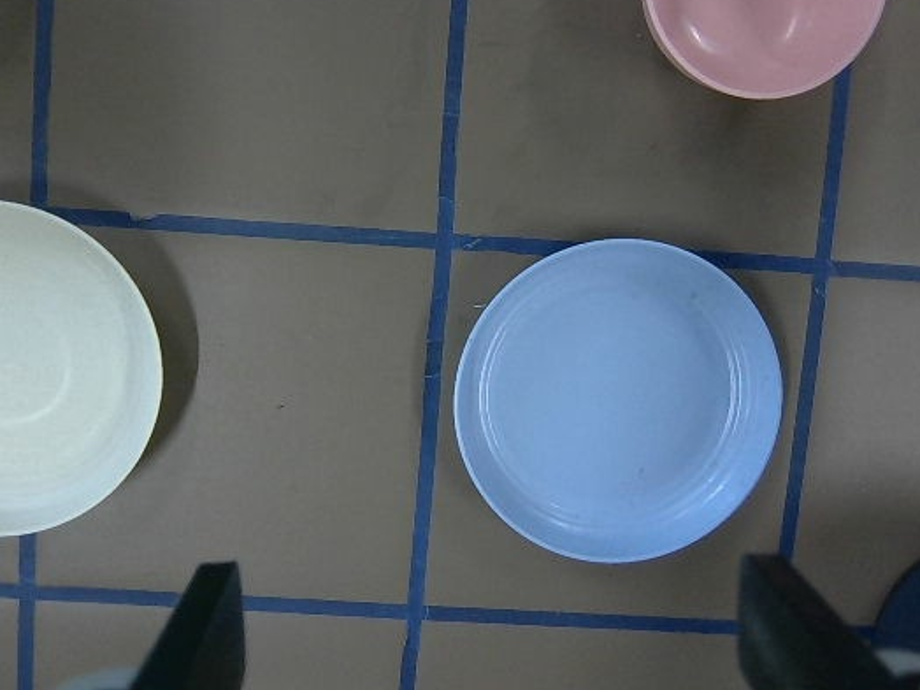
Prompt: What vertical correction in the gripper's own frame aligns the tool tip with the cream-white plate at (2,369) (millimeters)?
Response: 32 millimeters down

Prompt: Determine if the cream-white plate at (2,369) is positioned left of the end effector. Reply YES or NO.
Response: YES

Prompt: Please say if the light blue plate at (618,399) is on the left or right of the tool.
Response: right

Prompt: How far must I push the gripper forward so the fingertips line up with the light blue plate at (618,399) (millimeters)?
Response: 352 millimeters

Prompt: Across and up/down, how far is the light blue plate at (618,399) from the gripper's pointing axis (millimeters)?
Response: 109 millimeters right / 55 millimeters down

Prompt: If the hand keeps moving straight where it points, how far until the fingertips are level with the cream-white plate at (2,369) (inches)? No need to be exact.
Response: 13 inches

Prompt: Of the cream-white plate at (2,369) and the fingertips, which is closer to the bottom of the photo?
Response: the fingertips

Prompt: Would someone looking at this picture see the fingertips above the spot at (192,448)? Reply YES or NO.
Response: NO

